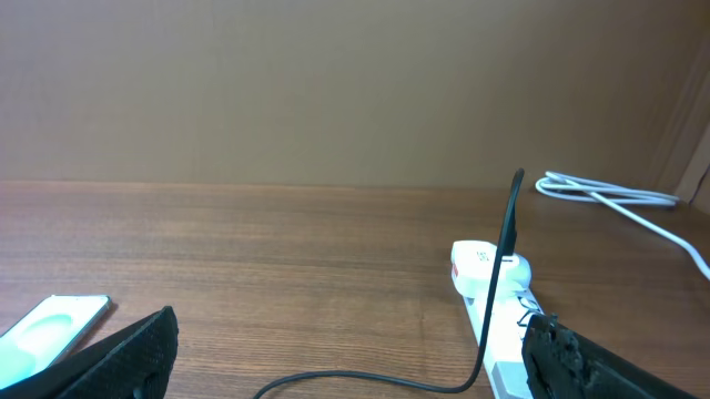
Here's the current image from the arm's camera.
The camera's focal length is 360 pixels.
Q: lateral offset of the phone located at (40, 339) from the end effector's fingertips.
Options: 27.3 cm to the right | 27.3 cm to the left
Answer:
27.3 cm to the left
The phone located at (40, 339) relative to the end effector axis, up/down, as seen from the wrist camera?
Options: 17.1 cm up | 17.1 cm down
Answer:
17.1 cm down
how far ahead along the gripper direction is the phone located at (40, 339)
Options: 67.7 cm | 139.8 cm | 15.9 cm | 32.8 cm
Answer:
15.9 cm
